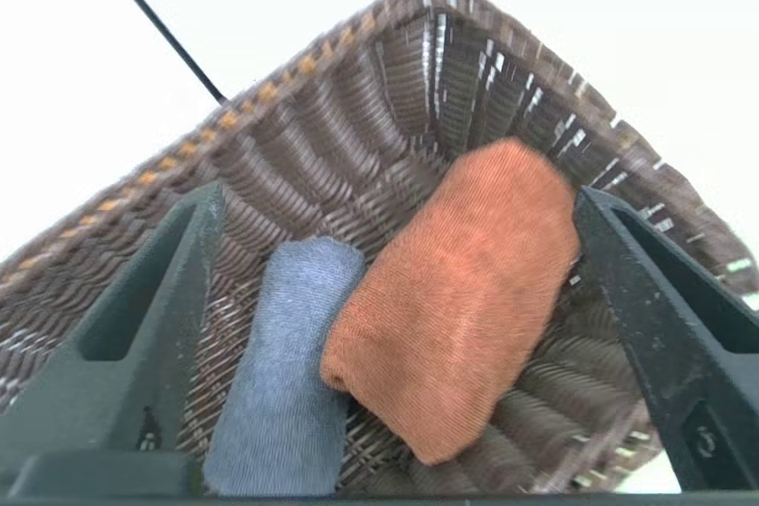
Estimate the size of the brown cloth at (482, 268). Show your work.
True size: about 12.4 cm
Opposite edges: (379, 417), (552, 168)
Apparent size = sqrt((552 - 379)^2 + (417 - 168)^2) = 303 px
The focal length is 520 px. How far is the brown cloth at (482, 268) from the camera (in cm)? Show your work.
Distance = focal length * true size / apparent size = 520 * 12.4 / 303 = 21.3 cm
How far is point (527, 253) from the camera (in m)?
0.209
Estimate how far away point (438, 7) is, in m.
0.225
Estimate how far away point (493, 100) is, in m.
0.237
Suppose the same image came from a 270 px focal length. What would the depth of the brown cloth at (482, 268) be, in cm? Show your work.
Distance = focal length * true size / apparent size = 270 * 12.4 / 303 = 11.0 cm
